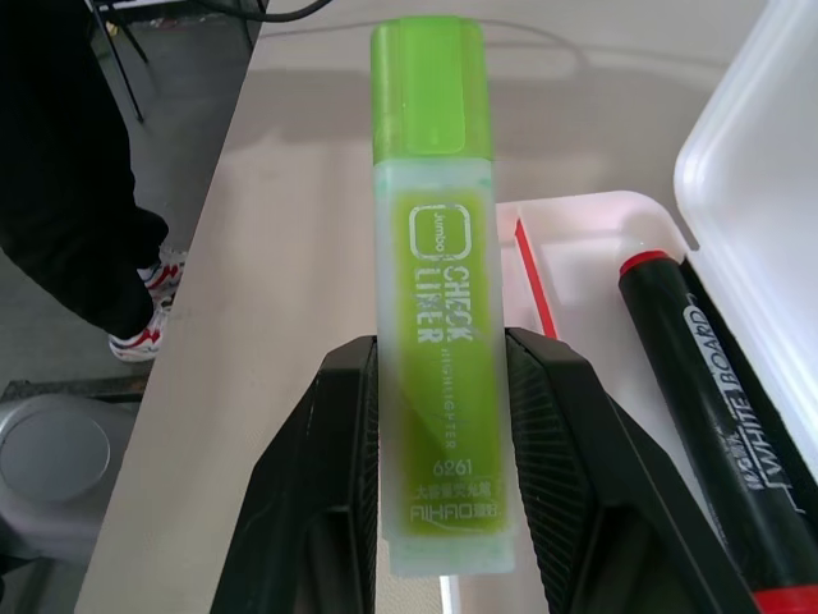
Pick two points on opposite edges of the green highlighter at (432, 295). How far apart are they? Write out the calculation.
Physical span ≈ 2.2 cm
Opposite edges: (377, 298), (500, 293)
Span in pixels = sqrt((500 - 377)^2 + (298 - 293)^2) = 123 px
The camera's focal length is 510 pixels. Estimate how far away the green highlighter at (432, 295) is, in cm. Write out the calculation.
Distance = focal length * physical span / span in pixels = 510 * 2.2 / 123 = 9.1 cm
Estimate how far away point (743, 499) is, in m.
0.126
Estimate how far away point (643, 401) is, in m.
0.157
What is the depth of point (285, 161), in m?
0.226
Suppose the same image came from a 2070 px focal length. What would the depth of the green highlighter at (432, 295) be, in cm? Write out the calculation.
Distance = focal length * physical span / span in pixels = 2070 * 2.2 / 123 = 37.0 cm
